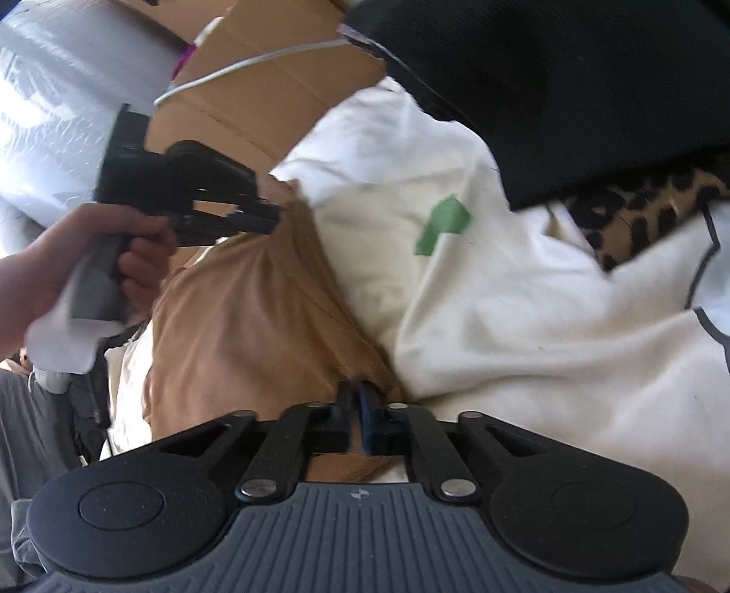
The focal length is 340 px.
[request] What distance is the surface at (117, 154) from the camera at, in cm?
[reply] The depth is 14.2 cm.
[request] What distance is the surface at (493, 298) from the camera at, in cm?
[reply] The depth is 13.4 cm.
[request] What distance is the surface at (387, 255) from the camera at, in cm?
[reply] The depth is 20.4 cm.
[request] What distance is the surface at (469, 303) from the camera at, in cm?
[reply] The depth is 14.2 cm.
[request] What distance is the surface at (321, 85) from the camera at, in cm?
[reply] The depth is 35.4 cm.
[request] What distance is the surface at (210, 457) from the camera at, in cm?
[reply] The depth is 6.1 cm.
